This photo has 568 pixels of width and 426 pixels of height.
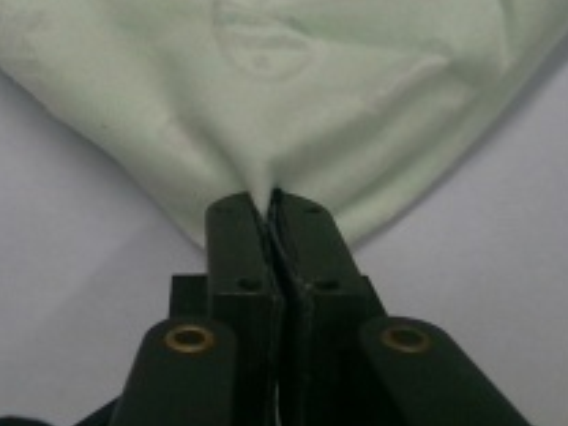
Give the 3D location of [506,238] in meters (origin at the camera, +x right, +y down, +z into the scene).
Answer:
(0.043, 0.005, 0.125)

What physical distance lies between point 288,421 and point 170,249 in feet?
0.152

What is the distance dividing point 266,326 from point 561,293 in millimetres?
71

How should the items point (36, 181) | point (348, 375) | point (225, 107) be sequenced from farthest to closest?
point (36, 181) > point (225, 107) > point (348, 375)

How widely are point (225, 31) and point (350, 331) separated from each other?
0.055 metres

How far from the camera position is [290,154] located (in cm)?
9.4

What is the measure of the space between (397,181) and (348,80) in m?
0.021

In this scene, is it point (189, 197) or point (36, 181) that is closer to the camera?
point (189, 197)

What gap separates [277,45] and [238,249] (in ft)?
0.125

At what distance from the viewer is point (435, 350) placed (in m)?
0.070

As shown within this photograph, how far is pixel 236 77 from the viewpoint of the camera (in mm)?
96

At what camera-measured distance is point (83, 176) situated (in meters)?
0.120

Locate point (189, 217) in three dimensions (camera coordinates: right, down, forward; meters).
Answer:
(-0.016, 0.001, 0.098)

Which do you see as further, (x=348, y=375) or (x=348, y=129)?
(x=348, y=129)

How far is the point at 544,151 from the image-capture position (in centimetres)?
13.6

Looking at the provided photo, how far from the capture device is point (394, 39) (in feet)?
0.334

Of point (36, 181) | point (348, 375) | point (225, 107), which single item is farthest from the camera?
point (36, 181)

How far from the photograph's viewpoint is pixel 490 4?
0.104 metres

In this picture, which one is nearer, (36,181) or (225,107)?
(225,107)

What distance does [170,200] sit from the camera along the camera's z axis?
98mm

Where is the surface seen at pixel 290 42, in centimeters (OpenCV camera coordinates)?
(0.1, -2.9, 10.0)

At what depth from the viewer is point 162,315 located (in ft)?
0.354
